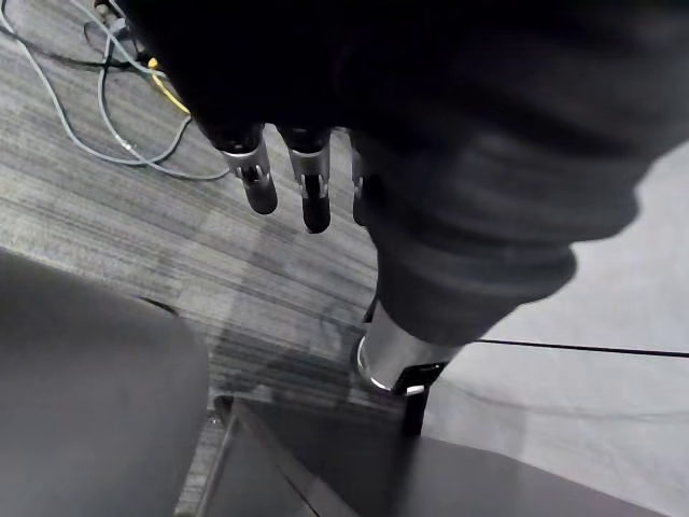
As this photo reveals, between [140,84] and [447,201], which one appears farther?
[140,84]

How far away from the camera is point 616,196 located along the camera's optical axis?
0.061 metres

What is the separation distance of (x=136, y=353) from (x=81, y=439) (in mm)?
40

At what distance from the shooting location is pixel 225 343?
23.13 inches

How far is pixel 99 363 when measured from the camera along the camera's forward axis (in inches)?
5.28

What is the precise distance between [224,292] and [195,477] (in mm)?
310

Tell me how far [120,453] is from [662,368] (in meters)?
0.605

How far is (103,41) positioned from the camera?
532 millimetres

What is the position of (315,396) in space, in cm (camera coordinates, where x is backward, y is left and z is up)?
(-66.4, 7.7, -26.1)

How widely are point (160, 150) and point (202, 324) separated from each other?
0.311 meters

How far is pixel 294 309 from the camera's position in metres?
0.660

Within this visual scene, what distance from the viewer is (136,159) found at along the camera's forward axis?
1.786 feet

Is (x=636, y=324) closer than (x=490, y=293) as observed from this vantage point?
No

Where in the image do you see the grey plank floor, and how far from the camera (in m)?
(97, 217), 0.509 m

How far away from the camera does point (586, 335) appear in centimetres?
53.4

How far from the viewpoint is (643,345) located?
0.468 meters

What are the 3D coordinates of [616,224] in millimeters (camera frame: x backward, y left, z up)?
(-71, -57, 10)
